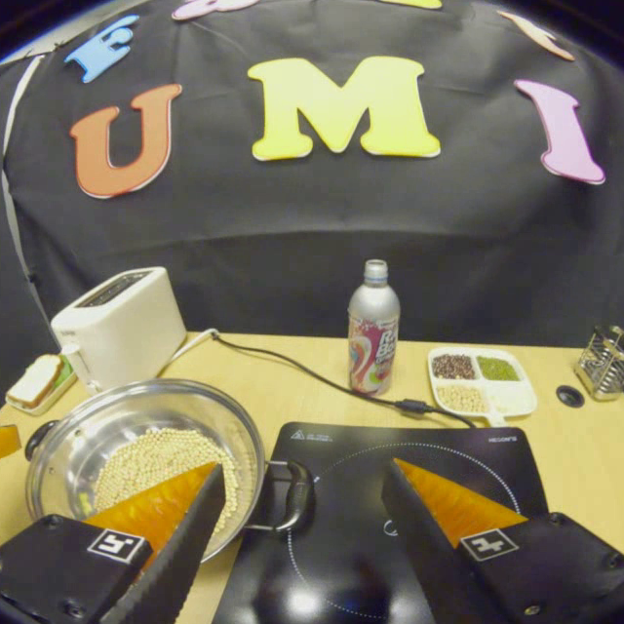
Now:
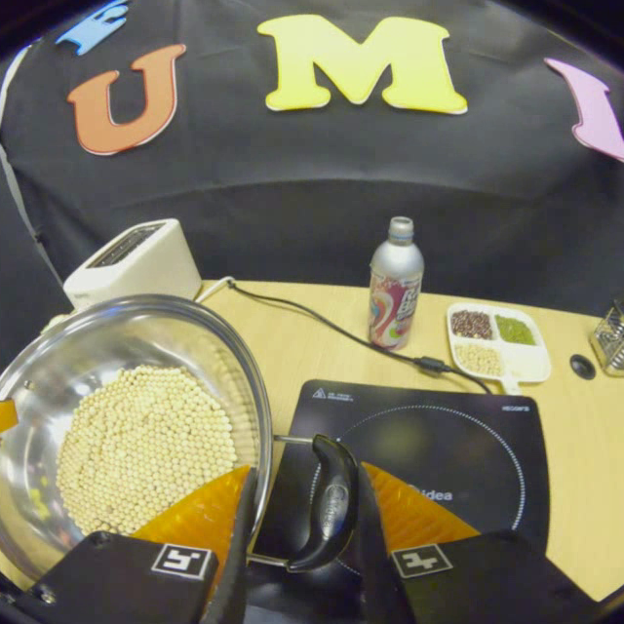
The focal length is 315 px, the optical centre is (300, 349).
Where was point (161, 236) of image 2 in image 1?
[148, 283]
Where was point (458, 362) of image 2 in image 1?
[441, 402]
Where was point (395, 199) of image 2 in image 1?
[372, 247]
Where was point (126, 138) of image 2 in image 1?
[121, 183]
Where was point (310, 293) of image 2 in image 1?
[292, 345]
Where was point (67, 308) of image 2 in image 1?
[55, 346]
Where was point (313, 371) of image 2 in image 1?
[293, 415]
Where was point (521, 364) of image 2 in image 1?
[505, 399]
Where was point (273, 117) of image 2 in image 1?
[259, 166]
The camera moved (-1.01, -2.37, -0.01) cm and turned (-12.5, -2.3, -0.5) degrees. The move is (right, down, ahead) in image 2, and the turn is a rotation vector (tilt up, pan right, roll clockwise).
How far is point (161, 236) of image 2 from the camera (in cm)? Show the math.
Match in image 1: (148, 283)
Lens distortion: too large to triangulate
Depth by eye ≈ 43.4 cm
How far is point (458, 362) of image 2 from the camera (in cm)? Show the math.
Match in image 1: (441, 402)
Lens distortion: too large to triangulate
Depth by eye ≈ 39.8 cm
